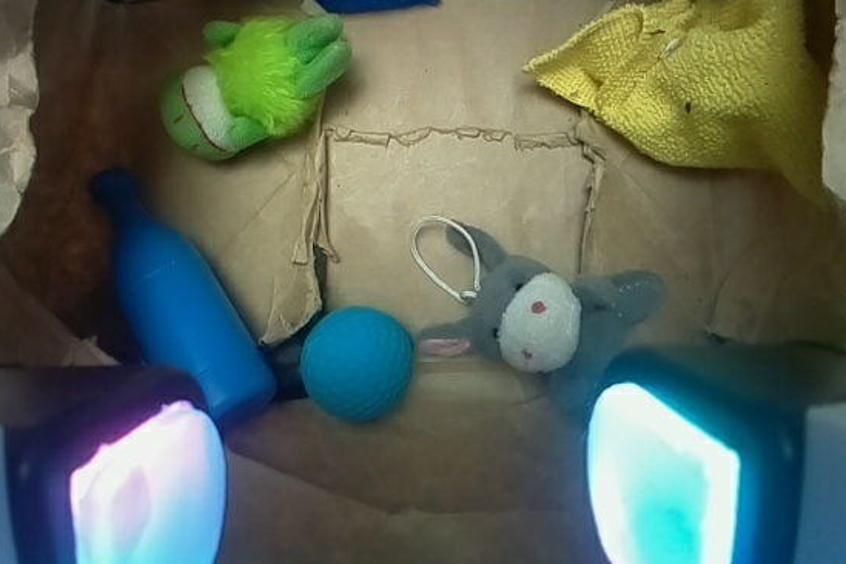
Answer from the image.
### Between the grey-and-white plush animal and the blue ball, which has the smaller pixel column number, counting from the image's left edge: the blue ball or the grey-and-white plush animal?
the blue ball

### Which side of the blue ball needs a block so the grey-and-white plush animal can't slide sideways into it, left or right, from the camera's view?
right

